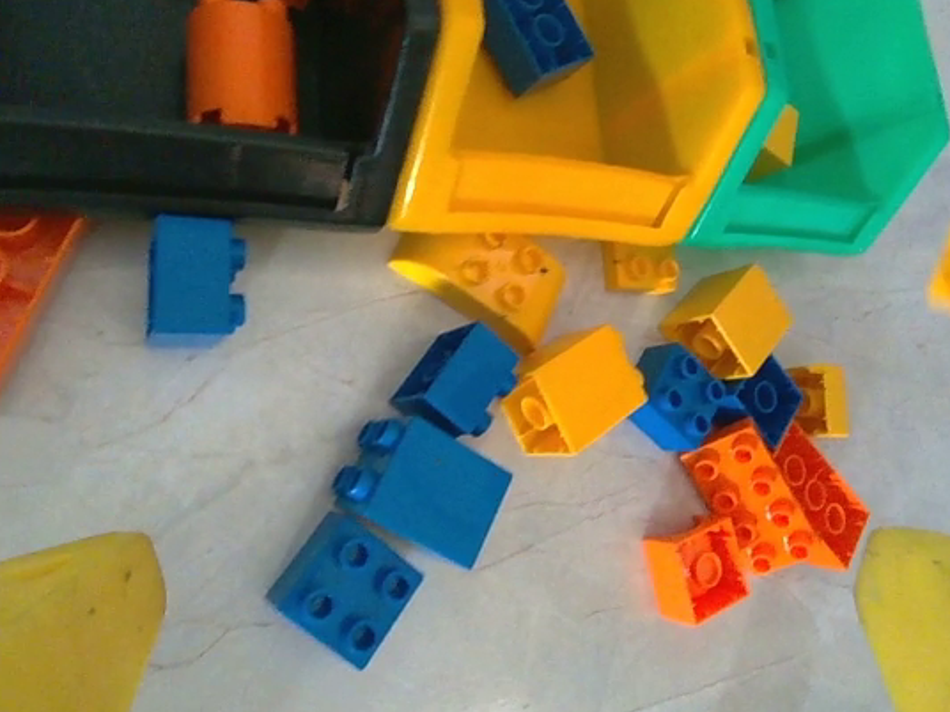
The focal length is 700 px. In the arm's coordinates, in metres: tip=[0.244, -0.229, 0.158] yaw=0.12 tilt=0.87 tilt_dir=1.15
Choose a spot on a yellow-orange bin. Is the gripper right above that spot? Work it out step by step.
Yellow-orange bin: pixel (644, 112)
Spot straight below the gripper: (263, 525)
Error right in the picture ≈ 0.124 m
Error up in the picture ≈ 0.154 m
Picture right, in the arm's axes = (cos(yaw), sin(yaw)) = (cos(0.12), sin(0.12)) = (0.993, 0.120)
Picture up, in the arm's axes = (-sin(yaw), cos(yaw)) = (-0.120, 0.993)
Move = error right * picture right + error up * picture up = 0.124 * (0.993, 0.120) + 0.154 * (-0.120, 0.993) = (0.105, 0.168) m
Goal = tip + move = (0.244, -0.229) + (0.105, 0.168) = (0.349, -0.061) m
Length of the move = sqrt(0.105^2 + 0.168^2) = 0.198 m
Lined up (within 0.02 m)? 0.198 >= 0.02, so no
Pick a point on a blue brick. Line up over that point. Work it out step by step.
Blue brick: pixel (344, 590)
Spot straight below the gripper: (263, 525)
Error right in the picture ≈ 0.020 m
Error up in the picture ≈ -0.018 m
Picture right, in the arm's axes = (cos(yaw), sin(yaw)) = (cos(0.12), sin(0.12)) = (0.993, 0.120)
Picture up, in the arm's axes = (-sin(yaw), cos(yaw)) = (-0.120, 0.993)
Move = error right * picture right + error up * picture up = 0.020 * (0.993, 0.120) + (-0.018) * (-0.120, 0.993) = (0.022, -0.015) m
Goal = tip + move = (0.244, -0.229) + (0.022, -0.015) = (0.266, -0.244) m
Length of the move = sqrt(0.022^2 + (-0.015)^2) = 0.027 m
Lined up before moving (within 0.02 m)? 0.027 >= 0.02, so no
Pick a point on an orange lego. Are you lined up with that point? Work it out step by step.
Orange lego: pixel (6, 259)
Spot straight below the gripper: (263, 525)
Error right in the picture ≈ -0.073 m
Error up in the picture ≈ 0.066 m
Picture right, in the arm's axes = (cos(yaw), sin(yaw)) = (cos(0.12), sin(0.12)) = (0.993, 0.120)
Picture up, in the arm's axes = (-sin(yaw), cos(yaw)) = (-0.120, 0.993)
Move = error right * picture right + error up * picture up = -0.073 * (0.993, 0.120) + 0.066 * (-0.120, 0.993) = (-0.080, 0.057) m
Goal = tip + move = (0.244, -0.229) + (-0.080, 0.057) = (0.164, -0.172) m
Length of the move = sqrt((-0.080)^2 + 0.057^2) = 0.098 m
Lined up (within 0.02 m)? 0.098 >= 0.02, so no
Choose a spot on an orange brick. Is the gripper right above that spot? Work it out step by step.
Orange brick: pixel (833, 507)
Spot straight below the gripper: (263, 525)
Error right in the picture ≈ 0.238 m
Error up in the picture ≈ 0.002 m
Picture right, in the arm's axes = (cos(yaw), sin(yaw)) = (cos(0.12), sin(0.12)) = (0.993, 0.120)
Picture up, in the arm's axes = (-sin(yaw), cos(yaw)) = (-0.120, 0.993)
Move = error right * picture right + error up * picture up = 0.238 * (0.993, 0.120) + 0.002 * (-0.120, 0.993) = (0.236, 0.031) m
Goal = tip + move = (0.244, -0.229) + (0.236, 0.031) = (0.480, -0.198) m
Length of the move = sqrt(0.236^2 + 0.031^2) = 0.238 m
Lined up (within 0.02 m)? 0.238 >= 0.02, so no
